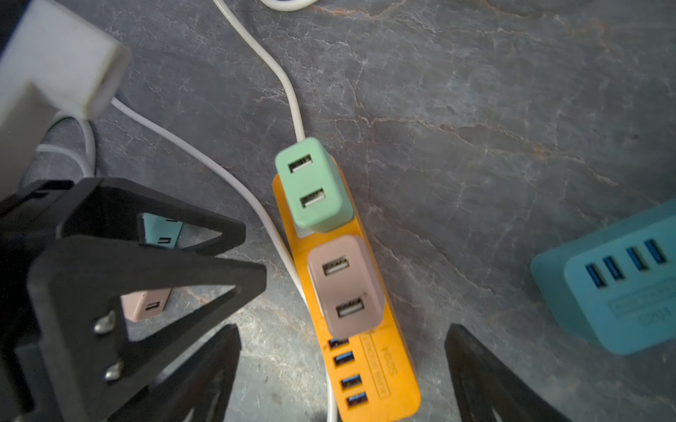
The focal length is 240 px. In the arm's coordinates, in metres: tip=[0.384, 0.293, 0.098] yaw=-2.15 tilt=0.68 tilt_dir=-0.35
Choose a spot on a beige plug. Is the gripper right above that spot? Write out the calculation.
Beige plug: pixel (350, 296)
Spot straight below the gripper: (343, 330)
Error right in the picture ≈ 0.004 m
Error up in the picture ≈ 0.014 m
Picture right, in the arm's axes = (cos(yaw), sin(yaw)) = (cos(-2.15), sin(-2.15)) = (-0.547, -0.837)
Picture up, in the arm's axes = (-sin(yaw), cos(yaw)) = (0.837, -0.547)
Move = error right · picture right + error up · picture up = 0.004 · (-0.547, -0.837) + 0.014 · (0.837, -0.547) = (0.010, -0.011) m
New position = tip + move = (0.384, 0.293) + (0.010, -0.011) = (0.394, 0.282) m
Length of the move = √(0.010² + (-0.011)²) = 0.015 m
Lined up (within 0.02 m)? 0.015 < 0.02, so yes
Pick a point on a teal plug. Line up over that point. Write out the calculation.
Teal plug: pixel (318, 199)
Spot straight below the gripper: (343, 330)
Error right in the picture ≈ -0.011 m
Error up in the picture ≈ 0.055 m
Picture right, in the arm's axes = (cos(yaw), sin(yaw)) = (cos(-2.15), sin(-2.15)) = (-0.547, -0.837)
Picture up, in the arm's axes = (-sin(yaw), cos(yaw)) = (0.837, -0.547)
Move = error right · picture right + error up · picture up = -0.011 · (-0.547, -0.837) + 0.055 · (0.837, -0.547) = (0.052, -0.021) m
New position = tip + move = (0.384, 0.293) + (0.052, -0.021) = (0.436, 0.272) m
Length of the move = √(0.052² + (-0.021)²) = 0.056 m
Lined up before the move (within 0.02 m)? 0.056 ≥ 0.02, so no
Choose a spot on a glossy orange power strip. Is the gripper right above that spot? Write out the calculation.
Glossy orange power strip: pixel (381, 364)
Spot straight below the gripper: (343, 330)
Error right in the picture ≈ 0.015 m
Error up in the picture ≈ -0.030 m
Picture right, in the arm's axes = (cos(yaw), sin(yaw)) = (cos(-2.15), sin(-2.15)) = (-0.547, -0.837)
Picture up, in the arm's axes = (-sin(yaw), cos(yaw)) = (0.837, -0.547)
Move = error right · picture right + error up · picture up = 0.015 · (-0.547, -0.837) + (-0.030) · (0.837, -0.547) = (-0.033, 0.004) m
New position = tip + move = (0.384, 0.293) + (-0.033, 0.004) = (0.351, 0.297) m
Length of the move = √((-0.033)² + 0.004²) = 0.033 m
Lined up (within 0.02 m)? 0.033 ≥ 0.02, so no
